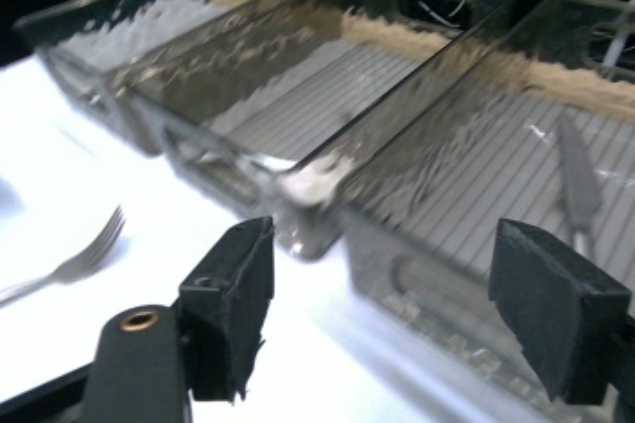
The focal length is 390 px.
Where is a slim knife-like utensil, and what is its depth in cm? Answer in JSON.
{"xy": [580, 174], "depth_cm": 26.3}
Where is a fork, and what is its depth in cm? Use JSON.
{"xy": [61, 269], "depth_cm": 24.8}
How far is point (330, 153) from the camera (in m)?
0.197
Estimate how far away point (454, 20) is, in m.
0.346
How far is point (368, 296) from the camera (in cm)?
20.8
